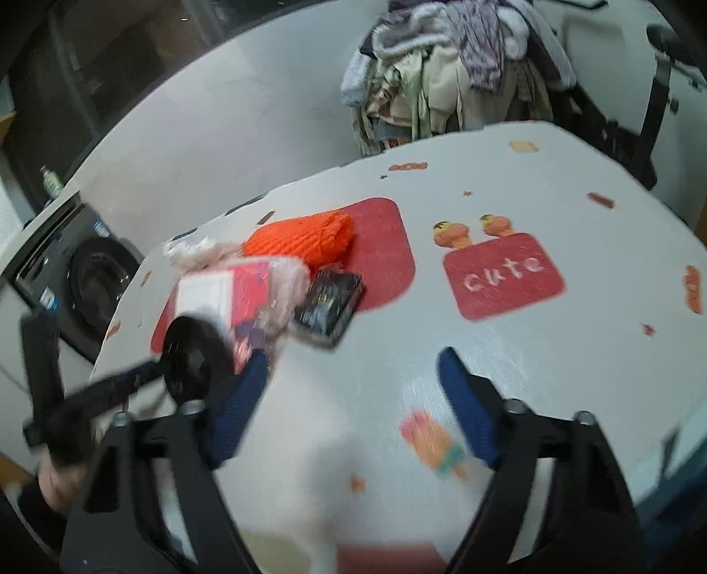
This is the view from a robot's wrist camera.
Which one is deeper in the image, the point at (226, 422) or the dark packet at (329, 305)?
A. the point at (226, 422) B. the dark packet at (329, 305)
B
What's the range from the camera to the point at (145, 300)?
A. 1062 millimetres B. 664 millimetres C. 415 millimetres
C
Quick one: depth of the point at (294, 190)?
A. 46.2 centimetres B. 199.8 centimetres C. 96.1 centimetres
A
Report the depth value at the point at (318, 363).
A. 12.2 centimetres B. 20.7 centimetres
B
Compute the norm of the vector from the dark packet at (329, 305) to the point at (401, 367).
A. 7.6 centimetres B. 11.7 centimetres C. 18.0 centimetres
A
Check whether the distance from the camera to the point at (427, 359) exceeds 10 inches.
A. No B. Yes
A
